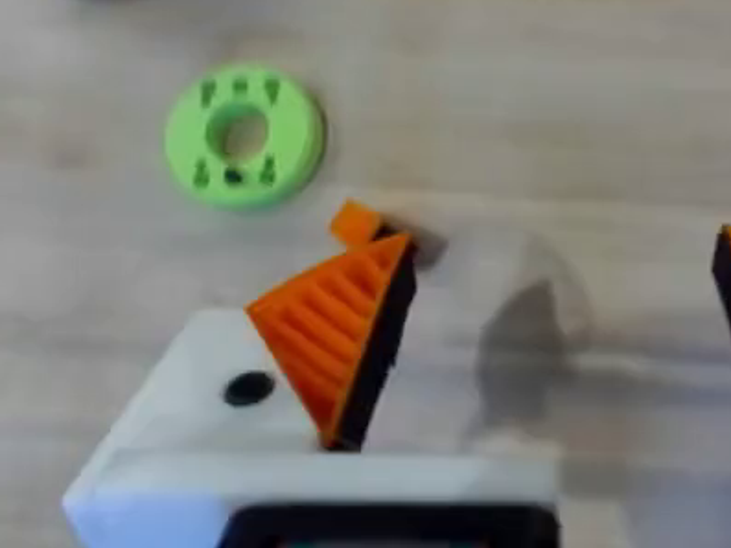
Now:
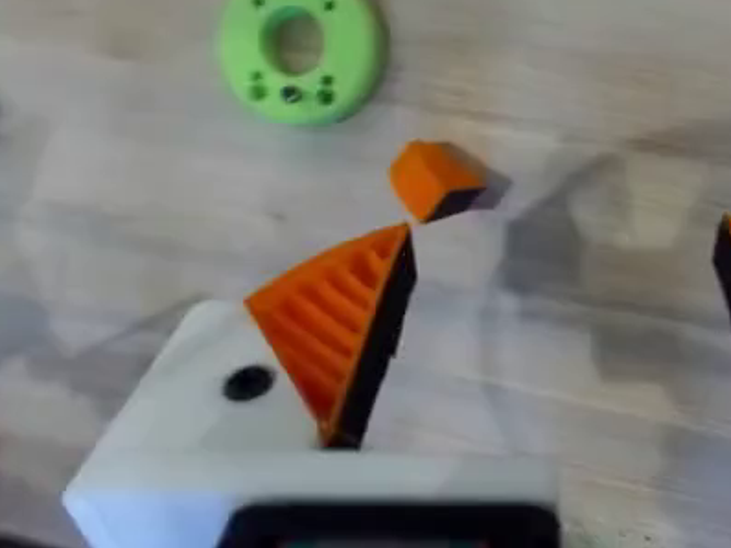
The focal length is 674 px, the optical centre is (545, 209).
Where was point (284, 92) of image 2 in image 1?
[227, 176]
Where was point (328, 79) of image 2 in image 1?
[271, 162]
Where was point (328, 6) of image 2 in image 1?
[272, 99]
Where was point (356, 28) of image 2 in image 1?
[297, 115]
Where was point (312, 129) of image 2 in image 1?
[252, 212]
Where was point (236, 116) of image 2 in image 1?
[180, 209]
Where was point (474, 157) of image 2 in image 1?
[410, 222]
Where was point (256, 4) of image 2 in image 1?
[204, 102]
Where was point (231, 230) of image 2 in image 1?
[169, 320]
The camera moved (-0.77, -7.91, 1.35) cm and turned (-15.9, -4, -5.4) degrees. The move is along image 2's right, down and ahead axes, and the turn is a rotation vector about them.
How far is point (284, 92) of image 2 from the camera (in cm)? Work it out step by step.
Same point in image 1: (227, 176)
Lens distortion: small
Without the rotation = (227, 176) rotated by (15.9, 4, 5.4) degrees = (280, -44)
Shift in y = -44 - 92 = -136 px
Pixels from centre = -44 - 209 = -253 px
Depth = (focal length * move down - pixels from centre * move ahead) / shift = (674 * (-7.91) - (-253) * 1.35) / (-136) = (-5331.34 - (-341.55)) / (-136) = -4989.79 / (-136) = 36.7 cm
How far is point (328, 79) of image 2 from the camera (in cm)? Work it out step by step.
Same point in image 1: (271, 162)
Lens distortion: small
Without the rotation = (271, 162) rotated by (15.9, 4, 5.4) degrees = (324, -56)
Shift in y = -56 - 79 = -135 px
Pixels from centre = -56 - 209 = -265 px
Depth = (focal length * move down - pixels from centre * move ahead) / shift = (674 * (-7.91) - (-265) * 1.35) / (-135) = (-5331.34 - (-357.75)) / (-135) = -4973.59 / (-135) = 36.8 cm
